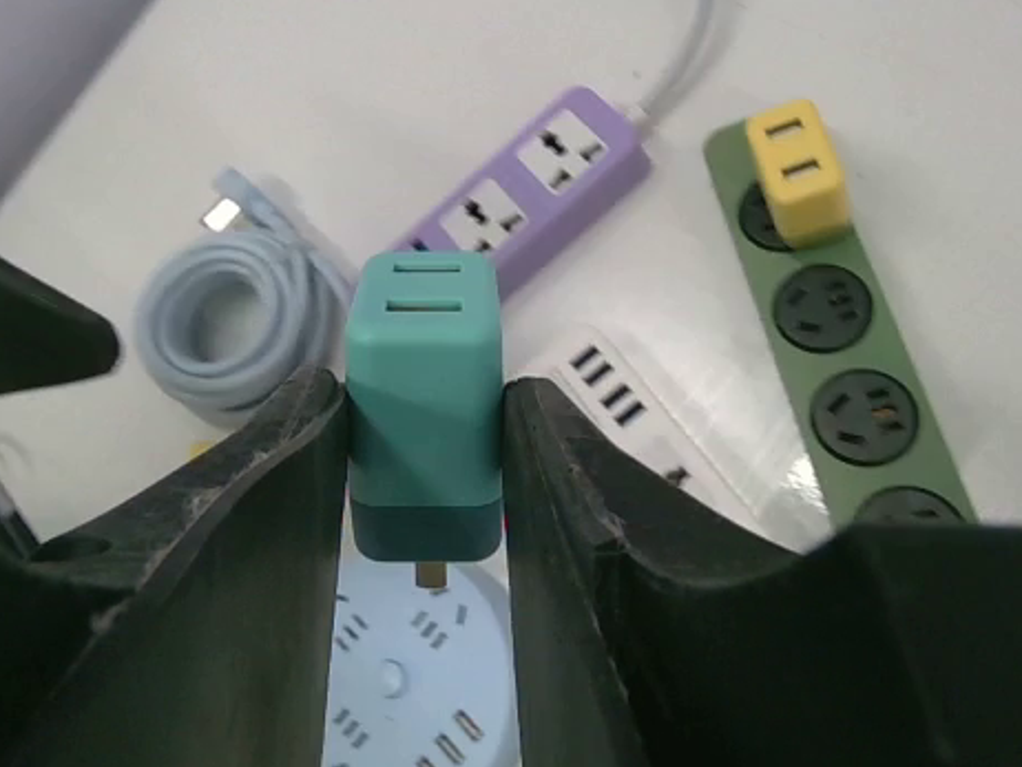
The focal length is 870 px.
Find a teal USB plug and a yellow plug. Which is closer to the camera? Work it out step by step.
Teal USB plug: at (425, 317), depth ~ 14.0 cm
Yellow plug: at (797, 162), depth ~ 31.0 cm
Compare the depths: 14.0 < 31.0
Closer to the camera: teal USB plug
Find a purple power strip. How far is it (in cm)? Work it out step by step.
Location: (576, 160)
Endpoints: (491, 162), (565, 244)
Apparent span = sqrt((565 - 491)**2 + (244 - 162)**2) = 110 px
Actual span ~ 5.4 cm
Distance from the camera = focal length * actual span / apparent span = 870 * 5.4 / 110 = 42.7 cm
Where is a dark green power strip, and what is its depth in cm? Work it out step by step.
Location: (881, 460)
Endpoints: (775, 352), (886, 307)
Apparent span = sqrt((886 - 775)**2 + (352 - 307)**2) = 120 px
Actual span ~ 4.4 cm
Distance from the camera = focal length * actual span / apparent span = 870 * 4.4 / 120 = 31.9 cm
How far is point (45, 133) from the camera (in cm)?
68.2
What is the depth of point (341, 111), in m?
0.518
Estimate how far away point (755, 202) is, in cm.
36.1
